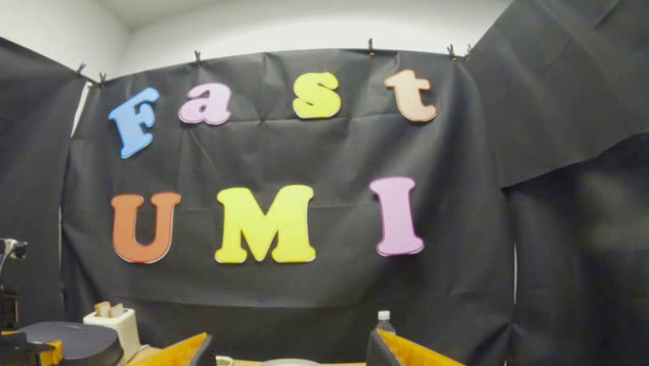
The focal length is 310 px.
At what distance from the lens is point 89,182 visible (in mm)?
983

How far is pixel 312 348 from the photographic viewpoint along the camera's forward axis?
877 mm

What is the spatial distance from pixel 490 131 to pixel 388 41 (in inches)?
28.91

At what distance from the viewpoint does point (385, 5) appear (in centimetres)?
200.7

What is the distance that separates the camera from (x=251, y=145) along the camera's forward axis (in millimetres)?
1178

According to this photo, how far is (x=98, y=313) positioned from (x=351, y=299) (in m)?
0.82

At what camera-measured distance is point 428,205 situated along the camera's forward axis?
1031 mm

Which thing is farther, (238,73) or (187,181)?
(238,73)

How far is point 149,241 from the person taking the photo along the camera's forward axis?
98.1 centimetres

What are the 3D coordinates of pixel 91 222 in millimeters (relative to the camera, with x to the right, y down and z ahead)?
(-913, 148, 931)

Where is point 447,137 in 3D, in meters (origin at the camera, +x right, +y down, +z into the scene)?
(0.487, -0.210, 1.120)

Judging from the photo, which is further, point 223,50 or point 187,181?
point 223,50

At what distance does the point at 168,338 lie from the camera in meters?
0.85

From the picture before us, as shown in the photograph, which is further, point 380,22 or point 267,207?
point 380,22

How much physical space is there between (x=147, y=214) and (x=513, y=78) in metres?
1.56

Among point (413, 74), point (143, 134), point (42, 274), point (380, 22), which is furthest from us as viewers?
point (380, 22)

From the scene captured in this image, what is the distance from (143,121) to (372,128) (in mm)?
983

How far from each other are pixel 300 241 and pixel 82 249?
2.843 ft

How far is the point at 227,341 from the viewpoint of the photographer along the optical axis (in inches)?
34.27

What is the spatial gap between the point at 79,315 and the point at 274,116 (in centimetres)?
122.4

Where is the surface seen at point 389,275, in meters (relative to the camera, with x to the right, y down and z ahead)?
(0.227, 0.343, 0.960)

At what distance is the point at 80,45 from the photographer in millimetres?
1587

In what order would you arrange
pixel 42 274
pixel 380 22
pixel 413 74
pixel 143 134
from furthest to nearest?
pixel 380 22 > pixel 413 74 > pixel 143 134 > pixel 42 274
